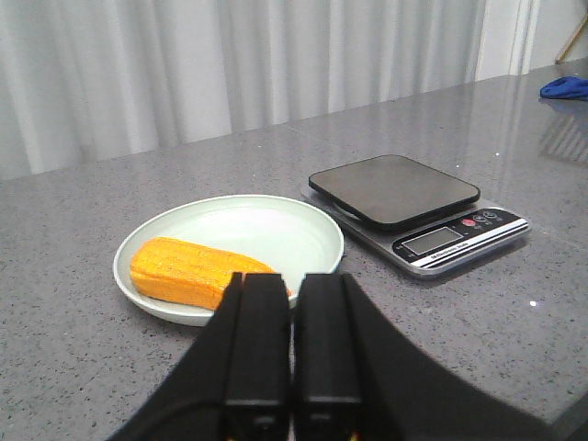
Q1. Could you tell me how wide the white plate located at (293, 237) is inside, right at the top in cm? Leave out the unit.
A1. 19

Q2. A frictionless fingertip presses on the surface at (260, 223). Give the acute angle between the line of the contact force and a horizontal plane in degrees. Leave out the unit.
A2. 70

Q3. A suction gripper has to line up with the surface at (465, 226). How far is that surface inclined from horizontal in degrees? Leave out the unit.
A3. 3

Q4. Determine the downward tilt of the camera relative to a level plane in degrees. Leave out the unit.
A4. 28

